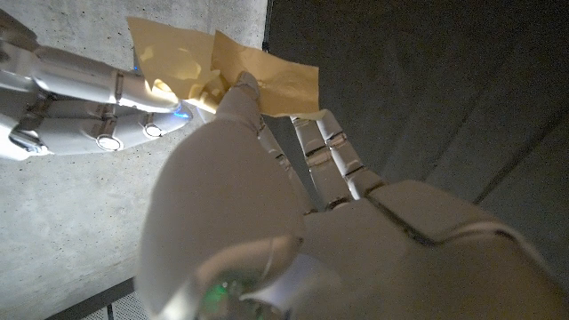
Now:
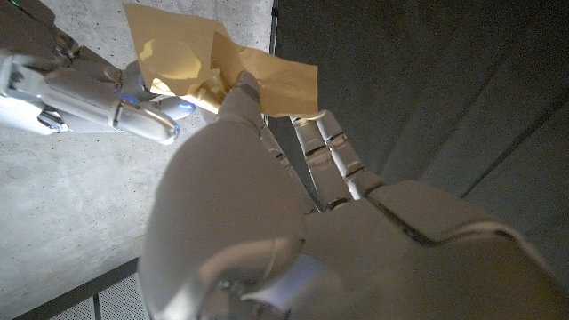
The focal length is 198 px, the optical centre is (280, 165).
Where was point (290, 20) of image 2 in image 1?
[278, 54]
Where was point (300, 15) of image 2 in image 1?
[288, 50]
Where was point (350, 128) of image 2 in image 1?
hidden
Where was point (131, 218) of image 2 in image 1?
[104, 245]
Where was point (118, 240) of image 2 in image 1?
[87, 270]
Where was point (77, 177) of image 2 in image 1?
[46, 200]
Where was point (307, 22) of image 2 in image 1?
[294, 56]
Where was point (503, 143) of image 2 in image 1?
[482, 182]
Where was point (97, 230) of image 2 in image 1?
[63, 259]
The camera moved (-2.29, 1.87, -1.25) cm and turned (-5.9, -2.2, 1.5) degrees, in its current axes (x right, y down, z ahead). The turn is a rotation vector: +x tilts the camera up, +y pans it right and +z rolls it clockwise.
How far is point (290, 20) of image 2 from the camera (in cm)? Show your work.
Match in image 1: (278, 54)
Lens distortion: small, but non-square pixels can throw off triangulation
Depth by eye ≈ 69.0 cm
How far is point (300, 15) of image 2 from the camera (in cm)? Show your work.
Match in image 1: (288, 50)
Lens distortion: small, but non-square pixels can throw off triangulation
Depth by eye ≈ 64.8 cm
